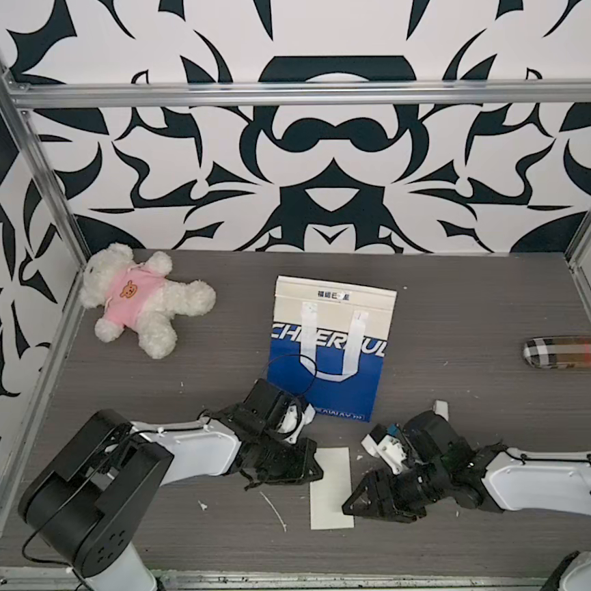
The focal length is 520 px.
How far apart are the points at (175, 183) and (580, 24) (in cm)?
81.3
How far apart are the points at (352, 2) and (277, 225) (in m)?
0.494
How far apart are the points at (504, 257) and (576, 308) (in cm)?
21.2
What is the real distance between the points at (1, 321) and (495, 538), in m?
0.939
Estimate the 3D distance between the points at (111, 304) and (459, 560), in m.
0.803
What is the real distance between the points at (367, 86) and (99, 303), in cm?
69.6
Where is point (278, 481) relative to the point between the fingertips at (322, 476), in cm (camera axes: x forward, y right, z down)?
-6.7, -7.1, -1.4
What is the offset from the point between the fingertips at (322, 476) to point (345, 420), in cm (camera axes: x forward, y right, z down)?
4.1, 4.3, -8.7
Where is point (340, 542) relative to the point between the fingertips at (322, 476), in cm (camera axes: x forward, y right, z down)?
-5.9, 2.8, 8.6
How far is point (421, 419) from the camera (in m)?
0.742
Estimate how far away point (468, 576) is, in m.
0.802
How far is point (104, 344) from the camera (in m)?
1.036
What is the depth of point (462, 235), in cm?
122.9
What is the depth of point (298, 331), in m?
0.864
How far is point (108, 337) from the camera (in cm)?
103.6
